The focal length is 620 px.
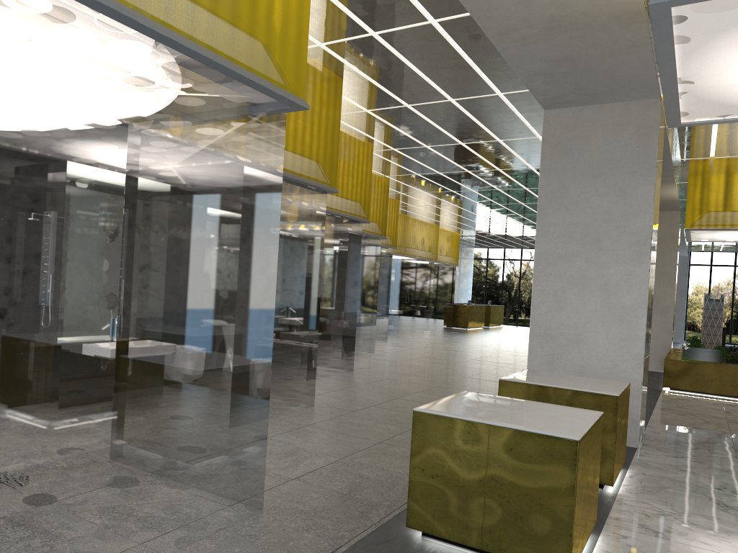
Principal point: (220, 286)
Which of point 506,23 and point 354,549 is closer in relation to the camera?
point 354,549

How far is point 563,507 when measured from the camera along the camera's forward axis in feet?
15.4

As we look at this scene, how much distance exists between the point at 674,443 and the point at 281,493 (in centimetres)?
751

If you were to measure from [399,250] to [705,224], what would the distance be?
14975 mm

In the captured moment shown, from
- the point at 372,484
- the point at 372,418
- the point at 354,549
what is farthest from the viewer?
the point at 372,418

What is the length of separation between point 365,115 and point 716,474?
342 inches

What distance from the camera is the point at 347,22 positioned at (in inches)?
340

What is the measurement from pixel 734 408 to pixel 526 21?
39.1 feet

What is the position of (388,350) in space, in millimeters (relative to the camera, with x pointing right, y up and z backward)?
(6031, -2312, -22042)

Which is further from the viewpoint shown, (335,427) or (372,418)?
(372,418)

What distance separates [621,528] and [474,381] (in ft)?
31.9

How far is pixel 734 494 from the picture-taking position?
289 inches

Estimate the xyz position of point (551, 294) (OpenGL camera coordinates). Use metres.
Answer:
(5.50, -0.14, -10.19)

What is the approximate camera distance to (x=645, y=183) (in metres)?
9.45

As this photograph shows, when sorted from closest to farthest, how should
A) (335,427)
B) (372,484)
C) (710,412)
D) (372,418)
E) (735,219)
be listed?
1. (372,484)
2. (335,427)
3. (372,418)
4. (710,412)
5. (735,219)

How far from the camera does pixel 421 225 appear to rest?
105ft

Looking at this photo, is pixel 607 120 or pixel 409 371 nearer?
pixel 607 120

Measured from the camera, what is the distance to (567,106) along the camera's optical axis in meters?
10.1

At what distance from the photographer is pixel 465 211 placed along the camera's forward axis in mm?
27609

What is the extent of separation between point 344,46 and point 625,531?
288 inches

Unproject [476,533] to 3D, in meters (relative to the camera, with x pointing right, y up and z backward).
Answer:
(2.11, -2.05, -5.09)

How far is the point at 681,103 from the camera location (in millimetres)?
5896

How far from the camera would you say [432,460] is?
5.32 meters
